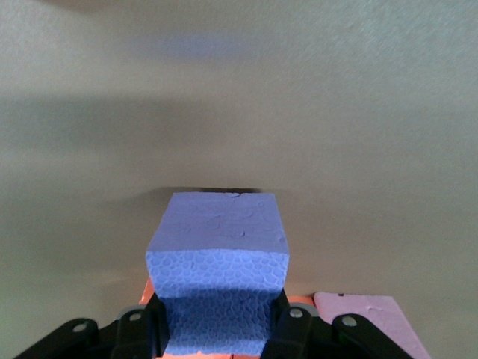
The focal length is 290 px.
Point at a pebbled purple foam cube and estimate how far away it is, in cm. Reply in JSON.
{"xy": [218, 252], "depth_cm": 11.5}
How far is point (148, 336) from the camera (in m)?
0.098
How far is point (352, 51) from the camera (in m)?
0.156
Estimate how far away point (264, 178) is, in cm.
18.4
